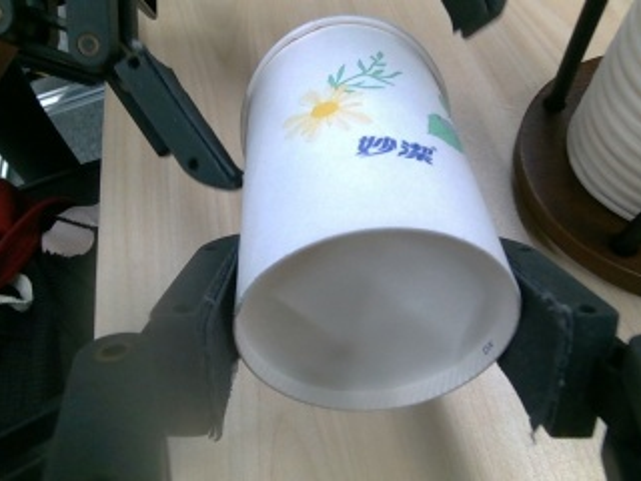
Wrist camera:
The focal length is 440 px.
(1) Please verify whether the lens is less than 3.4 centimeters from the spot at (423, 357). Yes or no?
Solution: No
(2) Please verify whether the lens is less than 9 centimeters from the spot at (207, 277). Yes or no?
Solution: Yes
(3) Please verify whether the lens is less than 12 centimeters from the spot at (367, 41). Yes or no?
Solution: Yes
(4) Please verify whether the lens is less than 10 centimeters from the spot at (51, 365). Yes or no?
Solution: No
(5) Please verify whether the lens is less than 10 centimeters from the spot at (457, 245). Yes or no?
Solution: Yes
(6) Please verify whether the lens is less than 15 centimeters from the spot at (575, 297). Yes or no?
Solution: Yes
